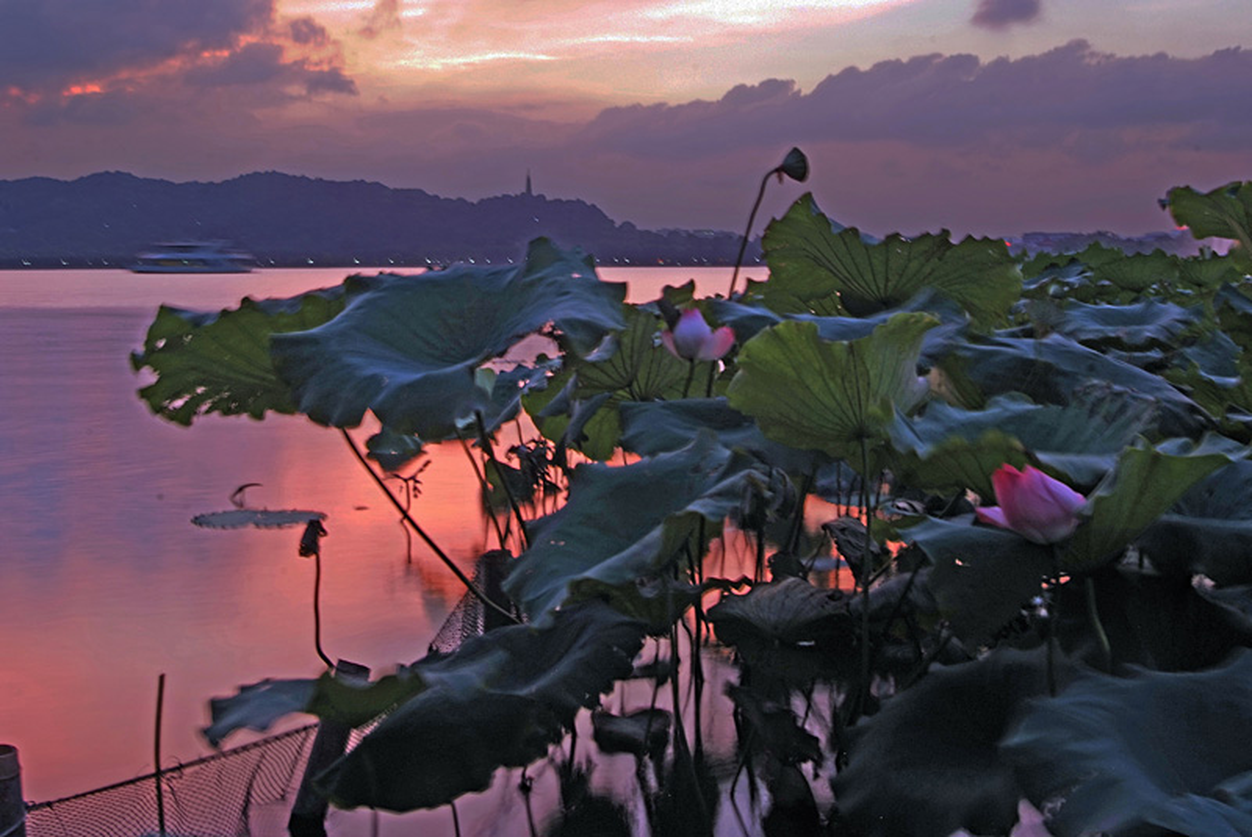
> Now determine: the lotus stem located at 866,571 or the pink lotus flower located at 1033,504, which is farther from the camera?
The lotus stem.
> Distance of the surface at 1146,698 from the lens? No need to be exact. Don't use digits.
Two hundred fifteen centimetres.
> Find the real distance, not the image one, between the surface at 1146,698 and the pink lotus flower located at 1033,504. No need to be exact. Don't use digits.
Twenty-eight centimetres.
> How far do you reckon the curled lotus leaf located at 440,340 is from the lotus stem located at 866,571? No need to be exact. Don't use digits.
Eighty-three centimetres.
